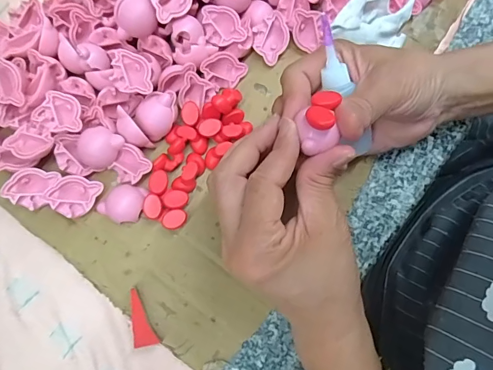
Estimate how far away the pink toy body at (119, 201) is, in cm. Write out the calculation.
Endpoints: (96, 206), (143, 206)
Actual size ≈ 3.3 cm
Size in pixels = 143 - 96 = 47 px
Focal length ≈ 390 px
Depth = focal length * actual size / size in pixels = 390 * 3.3 / 47 = 27.4 cm
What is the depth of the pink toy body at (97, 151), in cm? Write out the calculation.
Endpoints: (78, 137), (116, 158)
Actual size ≈ 3.1 cm
Size in pixels = sqrt((116 - 78)^2 + (158 - 137)^2) = 43 px
Depth = focal length * actual size / size in pixels = 390 * 3.1 / 43 = 28.1 cm
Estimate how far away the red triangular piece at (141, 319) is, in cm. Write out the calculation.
Endpoints: (135, 288), (141, 347)
Actual size ≈ 4.0 cm
Size in pixels = sqrt((141 - 135)^2 + (347 - 288)^2) = 59 px
Depth = focal length * actual size / size in pixels = 390 * 4.0 / 59 = 26.4 cm
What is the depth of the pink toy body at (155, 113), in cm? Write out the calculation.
Endpoints: (155, 91), (155, 142)
Actual size ≈ 3.6 cm
Size in pixels = 142 - 91 = 51 px
Depth = focal length * actual size / size in pixels = 390 * 3.6 / 51 = 27.5 cm
